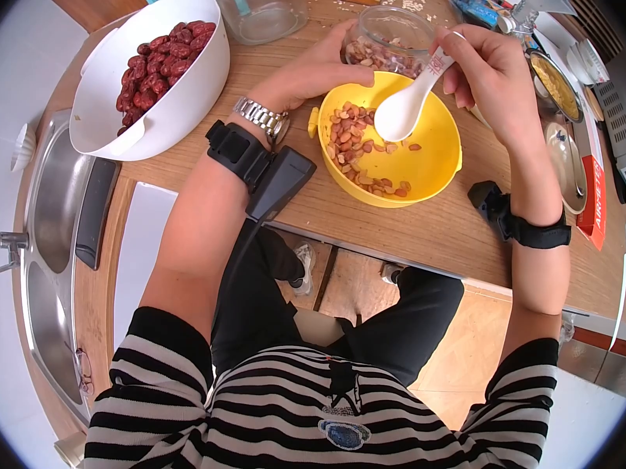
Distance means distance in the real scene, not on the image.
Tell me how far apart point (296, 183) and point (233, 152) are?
59 millimetres

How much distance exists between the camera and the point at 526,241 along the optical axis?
0.149 meters

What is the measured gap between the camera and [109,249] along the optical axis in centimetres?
24.8

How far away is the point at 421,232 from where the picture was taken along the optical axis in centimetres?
23.0

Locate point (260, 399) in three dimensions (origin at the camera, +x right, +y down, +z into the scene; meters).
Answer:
(-0.044, 0.144, 0.171)

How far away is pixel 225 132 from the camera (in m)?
0.179

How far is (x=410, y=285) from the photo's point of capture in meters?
0.635

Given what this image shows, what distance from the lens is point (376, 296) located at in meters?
0.962

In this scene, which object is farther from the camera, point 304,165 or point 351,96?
point 351,96

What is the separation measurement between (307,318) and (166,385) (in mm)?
436

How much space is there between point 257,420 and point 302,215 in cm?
19.2

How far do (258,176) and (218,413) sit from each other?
20.2 centimetres

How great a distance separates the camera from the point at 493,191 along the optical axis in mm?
181

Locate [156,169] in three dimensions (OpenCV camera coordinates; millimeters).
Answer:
(-195, -80, 249)

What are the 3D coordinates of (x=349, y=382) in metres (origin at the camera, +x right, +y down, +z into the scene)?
(0.040, 0.159, 0.222)

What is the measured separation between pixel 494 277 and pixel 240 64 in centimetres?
41.5

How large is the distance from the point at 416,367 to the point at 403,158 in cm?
43.5

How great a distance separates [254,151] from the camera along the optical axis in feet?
0.633

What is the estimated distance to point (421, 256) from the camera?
0.749 feet
